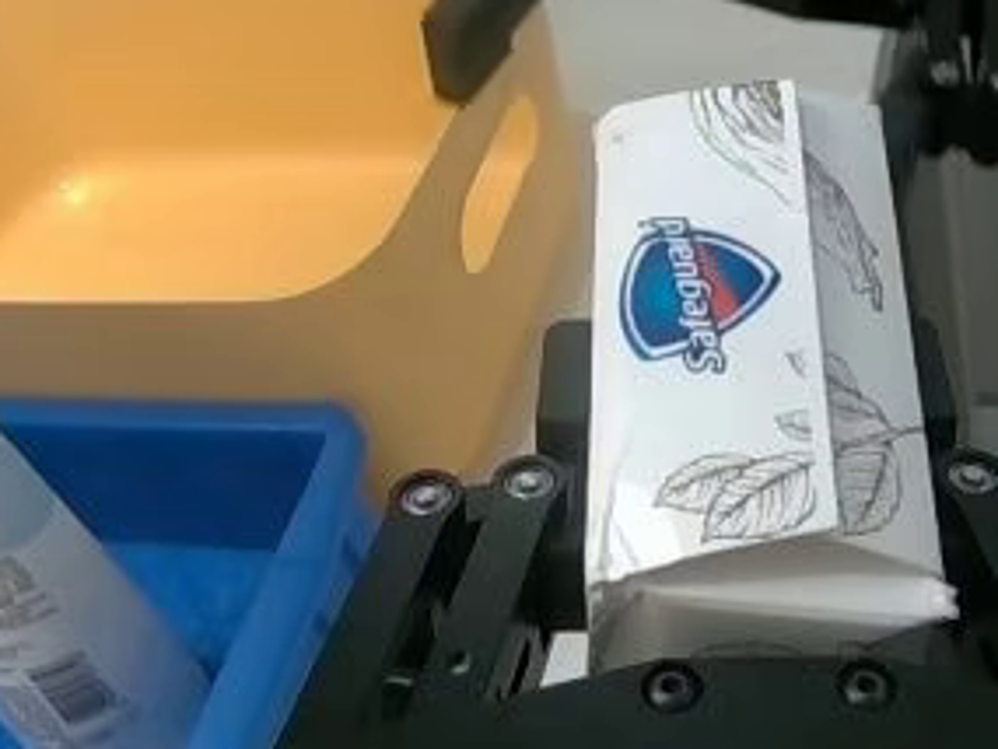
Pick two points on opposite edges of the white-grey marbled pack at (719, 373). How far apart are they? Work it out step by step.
Real span ~ 3.5 cm
Endpoints: (593, 392), (908, 345)
Span in the image = sqrt((908 - 593)**2 + (392 - 345)**2) = 318 px
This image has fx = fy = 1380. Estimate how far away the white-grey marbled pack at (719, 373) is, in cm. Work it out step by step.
Depth = focal length * real span / span in the image = 1380 * 3.5 / 318 = 15.2 cm
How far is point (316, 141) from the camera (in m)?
0.553
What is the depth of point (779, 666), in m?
0.120
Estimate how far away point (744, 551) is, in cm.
13.5
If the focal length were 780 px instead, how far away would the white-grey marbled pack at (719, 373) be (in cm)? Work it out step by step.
Depth = focal length * real span / span in the image = 780 * 3.5 / 318 = 8.6 cm
